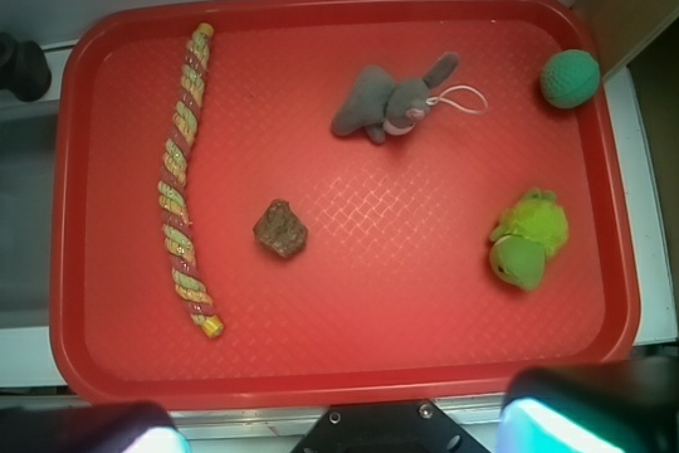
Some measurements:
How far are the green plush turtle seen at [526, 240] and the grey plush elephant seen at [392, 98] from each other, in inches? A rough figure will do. About 5 inches.
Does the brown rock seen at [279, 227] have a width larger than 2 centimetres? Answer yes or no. Yes.
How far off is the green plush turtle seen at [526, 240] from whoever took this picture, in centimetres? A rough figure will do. About 26 centimetres.
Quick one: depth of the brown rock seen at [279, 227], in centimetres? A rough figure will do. About 27 centimetres.
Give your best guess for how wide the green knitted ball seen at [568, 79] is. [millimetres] About 42 millimetres.
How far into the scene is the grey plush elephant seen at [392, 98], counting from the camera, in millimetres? About 271 millimetres.
